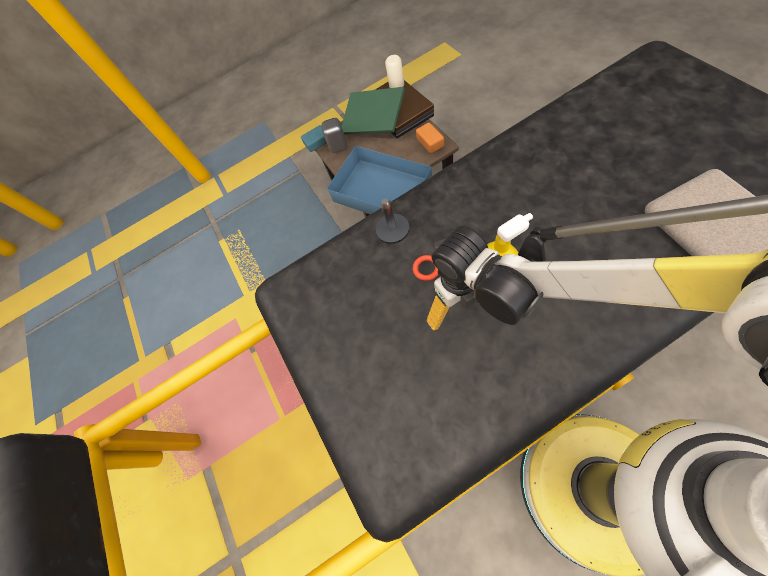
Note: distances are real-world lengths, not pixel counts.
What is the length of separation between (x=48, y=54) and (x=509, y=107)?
116.15 inches

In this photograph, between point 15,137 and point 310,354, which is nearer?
point 310,354

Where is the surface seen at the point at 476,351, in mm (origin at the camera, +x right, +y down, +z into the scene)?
(226, 155, 877)

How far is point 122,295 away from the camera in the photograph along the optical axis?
7.055 feet

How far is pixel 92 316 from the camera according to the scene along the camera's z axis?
2.123 metres

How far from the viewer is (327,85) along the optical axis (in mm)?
2622

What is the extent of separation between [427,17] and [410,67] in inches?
22.99

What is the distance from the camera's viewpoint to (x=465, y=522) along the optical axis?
54.95 inches

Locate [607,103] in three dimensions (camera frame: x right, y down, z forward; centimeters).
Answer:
(69.7, -57.6, 112.0)

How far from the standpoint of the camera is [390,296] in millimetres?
978

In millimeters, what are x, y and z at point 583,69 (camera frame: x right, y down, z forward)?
(1256, -1376, 2260)

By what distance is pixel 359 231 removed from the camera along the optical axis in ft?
3.558

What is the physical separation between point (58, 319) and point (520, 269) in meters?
2.714

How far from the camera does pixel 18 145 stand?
255.6cm

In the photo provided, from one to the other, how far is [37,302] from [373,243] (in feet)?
8.037

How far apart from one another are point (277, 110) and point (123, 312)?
1693 millimetres

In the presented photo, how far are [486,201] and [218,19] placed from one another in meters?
2.766

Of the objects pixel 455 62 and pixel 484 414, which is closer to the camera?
pixel 484 414

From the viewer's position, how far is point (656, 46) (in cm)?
118.2

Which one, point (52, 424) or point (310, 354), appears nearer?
point (310, 354)

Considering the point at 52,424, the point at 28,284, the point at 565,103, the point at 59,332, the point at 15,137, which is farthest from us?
the point at 15,137

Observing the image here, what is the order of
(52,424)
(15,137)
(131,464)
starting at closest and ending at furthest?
(131,464) → (52,424) → (15,137)

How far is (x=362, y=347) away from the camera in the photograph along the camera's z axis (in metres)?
0.932
